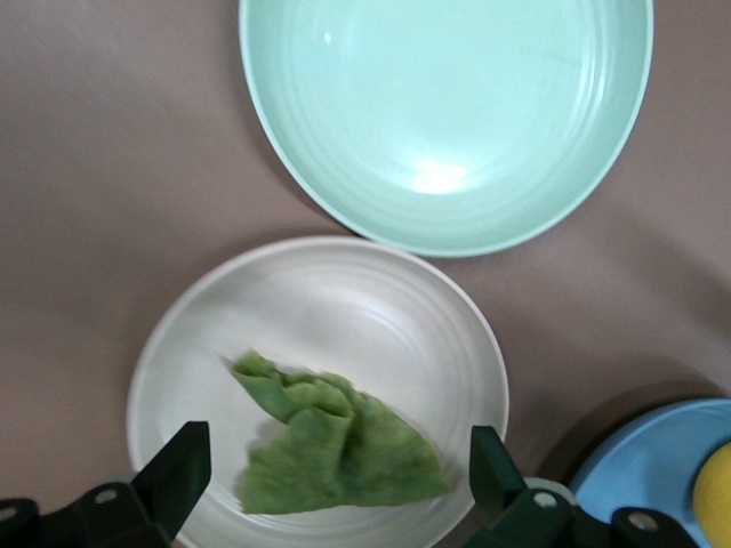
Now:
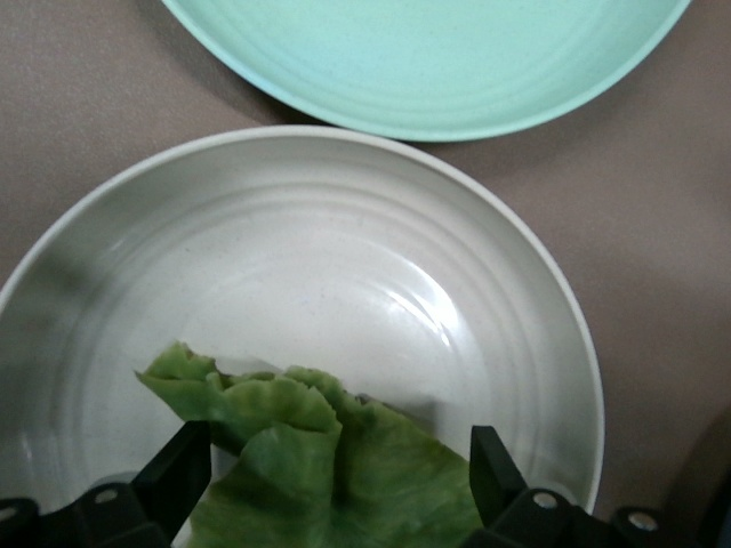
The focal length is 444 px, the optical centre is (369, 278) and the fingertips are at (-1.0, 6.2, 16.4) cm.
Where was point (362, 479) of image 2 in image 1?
[359, 443]
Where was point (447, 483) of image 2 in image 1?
[409, 450]
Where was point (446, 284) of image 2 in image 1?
[425, 329]
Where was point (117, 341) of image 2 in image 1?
[215, 345]
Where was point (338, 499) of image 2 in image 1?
[344, 454]
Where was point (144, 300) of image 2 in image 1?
[235, 322]
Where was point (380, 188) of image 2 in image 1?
[393, 272]
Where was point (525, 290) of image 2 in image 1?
[473, 339]
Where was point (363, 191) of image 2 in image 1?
[382, 271]
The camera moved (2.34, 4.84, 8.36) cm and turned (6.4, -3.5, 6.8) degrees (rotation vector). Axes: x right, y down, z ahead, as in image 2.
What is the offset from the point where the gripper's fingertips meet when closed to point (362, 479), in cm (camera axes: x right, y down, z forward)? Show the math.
Same point in image 1: (359, 443)
Lens distortion: small
With the camera's turn undone = (359, 443) rotated by (-6.4, 3.5, -6.8) degrees = (410, 501)
Parallax in x = 410 − 362 = 48 px
Pixels from centre = 410 − 369 = 41 px
Depth = (focal length × move right − pixels from centre × move ahead) ÷ parallax = (444 × 2.34 − 41 × 8.36) ÷ 48 = (1038.96 − 342.76) ÷ 48 = 696.2 ÷ 48 = 14.5 cm
Right of the camera = (x − centre x) × depth ÷ focal length = (362 − 369) × 14.5 ÷ 444 = -0.2 cm
Down from the camera = (y − centre y) × depth ÷ focal length = (479 − 278) × 14.5 ÷ 444 = 6.6 cm
Offset = (right, down, depth) − fingertips = (-0.2, 6.6, 14.5) − (-1.0, 6.2, 16.4) = (0.8, 0.4, -1.9) cm
Is that point where the fingertips would close? yes
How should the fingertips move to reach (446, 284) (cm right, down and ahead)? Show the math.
Same point in image 1: (425, 329)
Lens distortion: small
With the camera's turn undone = (425, 329) rotated by (-6.4, 3.5, -6.8) degrees = (463, 372)
Parallax in y = 372 − 284 = 88 px
Pixels from centre = 372 − 278 = 94 px
Depth = (focal length × move down − pixels from centre × move ahead) ÷ parallax = (444 × 4.84 − 94 × 8.36) ÷ 88 = (2148.96 − 785.84) ÷ 88 = 1363.12 ÷ 88 = 15.5 cm
Right of the camera = (x − centre x) × depth ÷ focal length = (446 − 369) × 15.5 ÷ 444 = 2.7 cm
Down from the camera = (y − centre y) × depth ÷ focal length = (284 − 278) × 15.5 ÷ 444 = 0.2 cm
Offset = (right, down, depth) − fingertips = (2.7, 0.2, 15.5) − (-1.0, 6.2, 16.4) = (3.7, -6.0, -0.9) cm
Is that point where the fingertips would close? no
